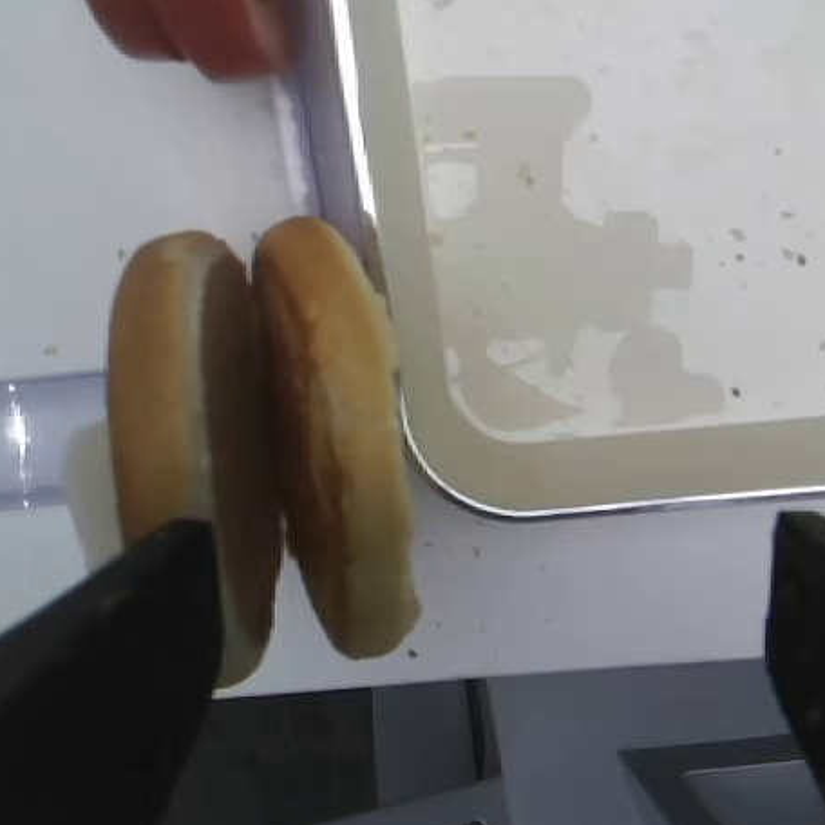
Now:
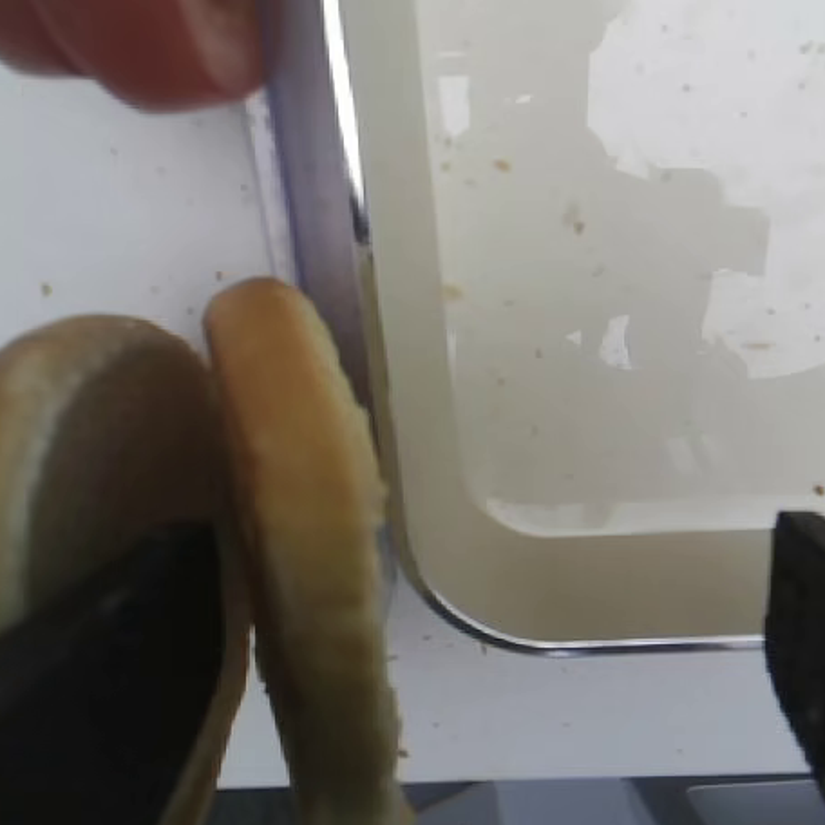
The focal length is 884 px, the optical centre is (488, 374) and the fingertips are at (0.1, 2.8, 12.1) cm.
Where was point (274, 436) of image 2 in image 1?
[321, 308]
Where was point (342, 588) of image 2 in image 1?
[376, 405]
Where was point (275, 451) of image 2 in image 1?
[323, 316]
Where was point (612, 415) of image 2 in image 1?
[565, 334]
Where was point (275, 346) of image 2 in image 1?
[318, 253]
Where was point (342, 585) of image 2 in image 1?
[376, 403]
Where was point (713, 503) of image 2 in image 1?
[651, 408]
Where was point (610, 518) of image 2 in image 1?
[566, 426]
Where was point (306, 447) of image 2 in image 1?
[345, 315]
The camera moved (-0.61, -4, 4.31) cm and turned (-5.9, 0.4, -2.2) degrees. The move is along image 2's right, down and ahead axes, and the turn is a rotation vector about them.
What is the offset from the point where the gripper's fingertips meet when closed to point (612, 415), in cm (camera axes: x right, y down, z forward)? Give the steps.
In image 1: (565, 334)
Lens distortion: small
With the camera's turn undone = (565, 334) rotated by (5.9, -0.4, 2.2) degrees = (563, 245)
Shift in y = 245 - 415 = -170 px
Pixels from centre = 245 - 374 = -129 px
Depth = (focal length * move down - pixels from centre * move ahead) / shift = (884 * (-4) - (-129) * 4.31) / (-170) = (-3536 - (-555.99)) / (-170) = -2980.01 / (-170) = 17.5 cm
Right of the camera = (x - centre x) * depth / focal length = (612 - 488) * 17.5 / 884 = 2.5 cm
Down from the camera = (y - centre y) * depth / focal length = (415 - 374) * 17.5 / 884 = 0.8 cm
Offset = (right, down, depth) - fingertips = (2.5, 0.8, 17.5) - (0.1, 2.8, 12.1) = (2.4, -2.0, 5.4) cm
Would the fingertips close on that exact spot? no
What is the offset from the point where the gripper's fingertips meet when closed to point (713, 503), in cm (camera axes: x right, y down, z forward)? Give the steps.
In image 1: (651, 408)
Lens distortion: small
With the camera's turn undone = (651, 408) rotated by (5.9, -0.4, 2.2) degrees = (645, 323)
Shift in y = 323 - 503 = -180 px
Pixels from centre = 323 - 374 = -51 px
Depth = (focal length * move down - pixels from centre * move ahead) / shift = (884 * (-4) - (-51) * 4.31) / (-180) = (-3536 - (-219.81)) / (-180) = -3316.19 / (-180) = 18.4 cm
Right of the camera = (x - centre x) * depth / focal length = (713 - 488) * 18.4 / 884 = 4.7 cm
Down from the camera = (y - centre y) * depth / focal length = (503 - 374) * 18.4 / 884 = 2.7 cm
Offset = (right, down, depth) - fingertips = (4.7, 2.7, 18.4) - (0.1, 2.8, 12.1) = (4.6, -0.1, 6.3) cm
Would the fingertips close on that exact spot? no
